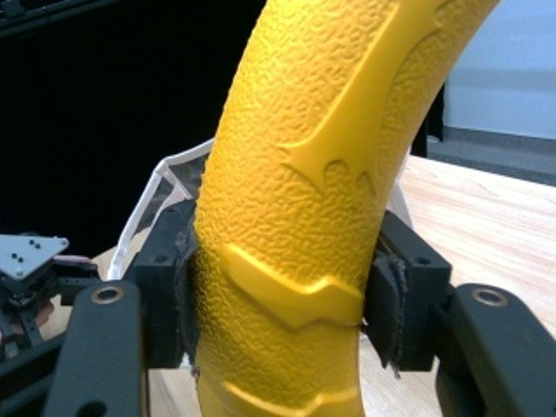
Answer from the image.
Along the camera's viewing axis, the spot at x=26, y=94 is 97.7cm out.
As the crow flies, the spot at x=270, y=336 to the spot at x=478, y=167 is 173.5cm.
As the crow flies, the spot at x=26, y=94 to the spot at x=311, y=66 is 118.6cm.
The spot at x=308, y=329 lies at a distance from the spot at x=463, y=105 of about 184.8cm.
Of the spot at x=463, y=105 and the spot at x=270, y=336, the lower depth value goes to the spot at x=270, y=336.
